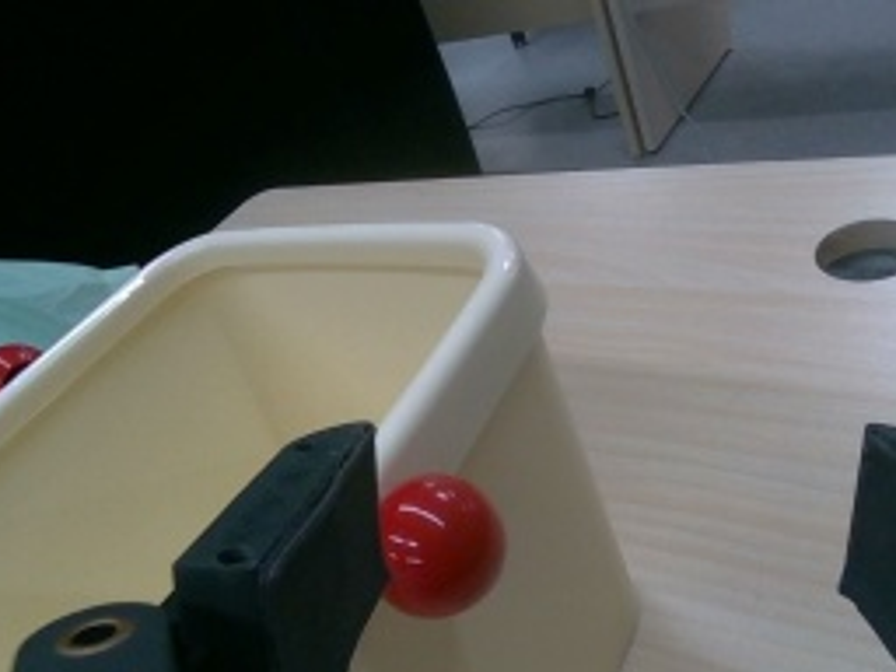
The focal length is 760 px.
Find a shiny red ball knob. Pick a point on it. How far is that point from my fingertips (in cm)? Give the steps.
Where the fingertips would meet: at (605, 464), depth ≈ 11.2 cm
Shiny red ball knob: at (439, 519), depth ≈ 11.4 cm
Ahead = object depth − fingertip depth = 11.4 − 11.2 = 0.2 cm
Right of the fingertips ≈ -2.5 cm
Down from the fingertips ≈ 0.8 cm
Straight-line distance = √(ahead² + right² + down²) = √(0.2² + (-2.5)² + 0.8²) = 2.6 cm
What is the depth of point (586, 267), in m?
0.43
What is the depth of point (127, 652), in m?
0.06
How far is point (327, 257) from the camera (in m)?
0.23
